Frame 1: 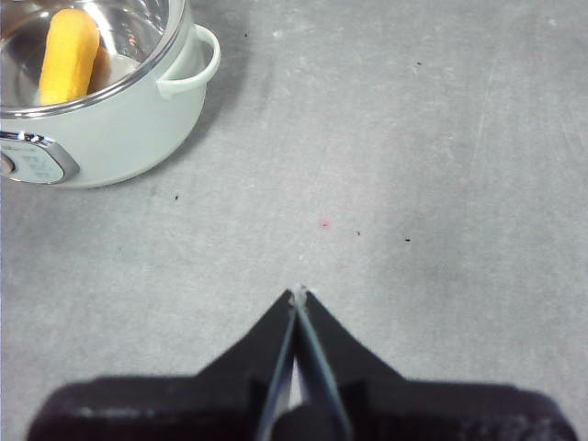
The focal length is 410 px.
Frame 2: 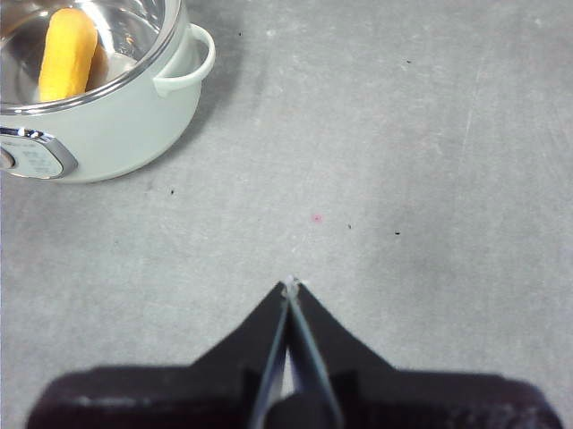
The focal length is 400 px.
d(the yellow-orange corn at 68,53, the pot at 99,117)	107 mm
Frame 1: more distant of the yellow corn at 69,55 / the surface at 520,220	the surface at 520,220
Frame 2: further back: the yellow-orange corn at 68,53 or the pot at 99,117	the yellow-orange corn
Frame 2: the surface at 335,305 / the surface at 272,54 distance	332 mm
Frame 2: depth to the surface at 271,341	88 mm
